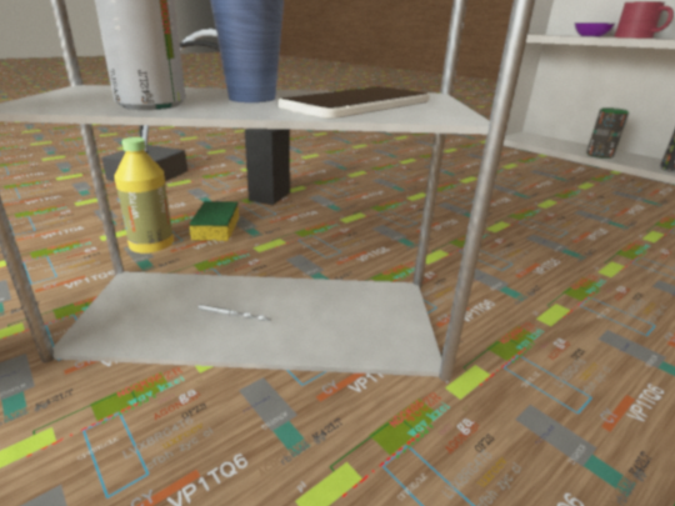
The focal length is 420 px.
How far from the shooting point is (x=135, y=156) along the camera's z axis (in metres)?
0.595

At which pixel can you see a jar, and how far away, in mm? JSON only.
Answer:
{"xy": [139, 31], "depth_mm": 313}

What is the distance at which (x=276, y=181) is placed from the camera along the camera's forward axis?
32.48 inches

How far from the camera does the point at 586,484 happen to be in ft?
1.172

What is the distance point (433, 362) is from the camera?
0.460 meters

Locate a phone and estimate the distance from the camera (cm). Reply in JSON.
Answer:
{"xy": [353, 101], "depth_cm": 36.2}

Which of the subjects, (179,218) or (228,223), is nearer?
(228,223)

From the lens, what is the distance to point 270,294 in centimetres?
55.7

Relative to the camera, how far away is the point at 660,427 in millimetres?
411

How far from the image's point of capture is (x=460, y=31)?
44.2 cm

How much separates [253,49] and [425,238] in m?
0.312

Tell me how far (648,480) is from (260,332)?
0.373 m

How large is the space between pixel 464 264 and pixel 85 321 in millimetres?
429

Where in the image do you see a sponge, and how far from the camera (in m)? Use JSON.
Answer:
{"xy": [214, 221], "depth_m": 0.682}

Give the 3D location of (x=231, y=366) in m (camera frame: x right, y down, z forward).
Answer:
(-0.113, 0.120, 0.446)

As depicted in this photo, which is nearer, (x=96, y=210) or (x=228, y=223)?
(x=228, y=223)

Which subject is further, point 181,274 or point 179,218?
point 179,218

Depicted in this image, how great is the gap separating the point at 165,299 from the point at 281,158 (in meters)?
0.396

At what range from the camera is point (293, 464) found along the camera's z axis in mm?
355

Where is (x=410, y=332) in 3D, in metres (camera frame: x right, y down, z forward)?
(0.084, 0.092, 0.502)
